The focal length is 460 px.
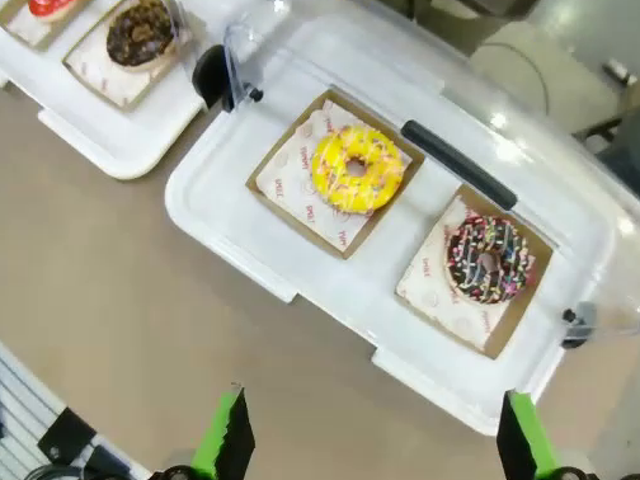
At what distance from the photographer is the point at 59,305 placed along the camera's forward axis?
0.46 meters

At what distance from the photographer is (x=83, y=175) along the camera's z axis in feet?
1.60

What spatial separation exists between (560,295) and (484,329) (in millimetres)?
98

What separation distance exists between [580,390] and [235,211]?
450 mm

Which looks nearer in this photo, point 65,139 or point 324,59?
point 324,59

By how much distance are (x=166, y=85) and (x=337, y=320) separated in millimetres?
327

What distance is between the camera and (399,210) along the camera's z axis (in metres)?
0.49

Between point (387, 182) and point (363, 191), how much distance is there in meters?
0.03

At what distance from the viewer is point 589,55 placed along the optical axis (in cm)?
154.4

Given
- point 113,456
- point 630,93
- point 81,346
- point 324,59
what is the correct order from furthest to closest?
point 630,93 > point 113,456 > point 81,346 > point 324,59

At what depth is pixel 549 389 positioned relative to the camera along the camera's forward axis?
0.47 metres

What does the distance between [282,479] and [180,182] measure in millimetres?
329

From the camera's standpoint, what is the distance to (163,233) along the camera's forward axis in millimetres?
480

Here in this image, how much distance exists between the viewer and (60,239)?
47.4cm

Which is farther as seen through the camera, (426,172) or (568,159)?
(426,172)

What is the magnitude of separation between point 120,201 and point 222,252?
0.14 m

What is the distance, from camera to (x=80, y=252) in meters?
0.47

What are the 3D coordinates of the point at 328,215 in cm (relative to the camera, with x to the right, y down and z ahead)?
(0.8, -2.6, 48.3)

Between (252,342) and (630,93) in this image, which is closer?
(252,342)

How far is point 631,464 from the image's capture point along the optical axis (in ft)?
4.10

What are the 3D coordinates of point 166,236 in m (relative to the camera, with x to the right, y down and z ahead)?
(-0.165, -0.005, 0.479)

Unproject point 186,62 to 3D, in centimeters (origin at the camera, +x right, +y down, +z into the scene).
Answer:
(-15.5, -20.4, 48.9)

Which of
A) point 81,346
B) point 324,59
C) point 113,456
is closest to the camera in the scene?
point 324,59
